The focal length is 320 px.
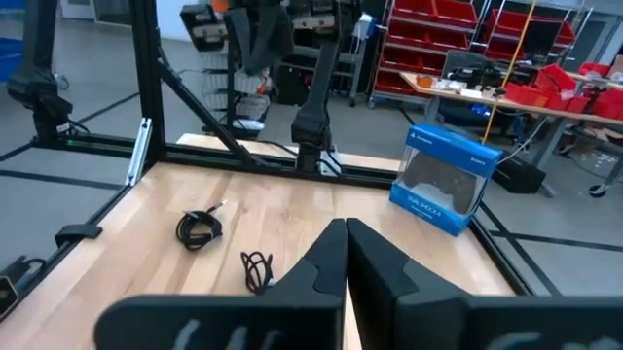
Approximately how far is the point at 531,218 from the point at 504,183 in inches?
19.11

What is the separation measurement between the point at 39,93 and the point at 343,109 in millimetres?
3673

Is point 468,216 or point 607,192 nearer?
point 468,216

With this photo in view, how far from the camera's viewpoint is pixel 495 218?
2.292 metres

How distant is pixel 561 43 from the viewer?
158.51 inches

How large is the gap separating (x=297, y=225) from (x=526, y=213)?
2.492 m

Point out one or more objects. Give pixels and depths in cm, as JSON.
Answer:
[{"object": "blue DualShock box", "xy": [443, 185], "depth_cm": 64.5}, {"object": "small coil", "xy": [200, 228], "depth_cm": 55.1}]

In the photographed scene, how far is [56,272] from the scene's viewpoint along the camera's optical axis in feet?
1.431

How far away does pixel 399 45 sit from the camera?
3.993 m

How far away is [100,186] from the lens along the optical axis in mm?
2017

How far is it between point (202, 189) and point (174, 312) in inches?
26.32

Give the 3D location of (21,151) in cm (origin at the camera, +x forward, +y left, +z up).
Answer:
(225.6, 211.0, 18.0)

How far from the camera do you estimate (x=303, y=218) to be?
628 millimetres

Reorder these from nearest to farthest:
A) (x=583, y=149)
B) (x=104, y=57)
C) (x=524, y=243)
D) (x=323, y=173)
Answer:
1. (x=323, y=173)
2. (x=524, y=243)
3. (x=583, y=149)
4. (x=104, y=57)

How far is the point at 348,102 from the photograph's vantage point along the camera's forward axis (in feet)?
14.512

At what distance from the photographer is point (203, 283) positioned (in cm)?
45.6

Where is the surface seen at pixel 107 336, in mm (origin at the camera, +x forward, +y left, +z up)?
(36, 24, -19)

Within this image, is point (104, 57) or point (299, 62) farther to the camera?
point (104, 57)
